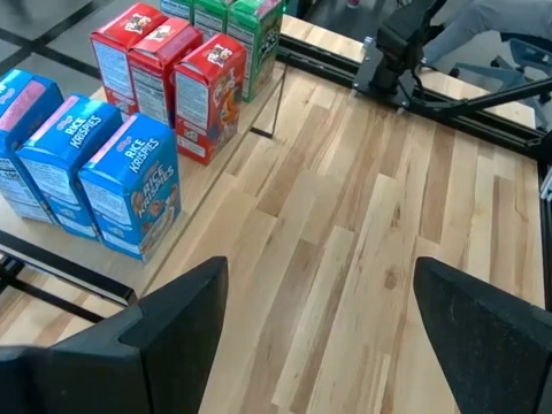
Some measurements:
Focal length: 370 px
Find how much the red box at x=209, y=73 is above or below the end effector axis, per the wrist camera. Answer in cm. Answer in JSON. Positive means down.
=> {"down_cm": -5.7}
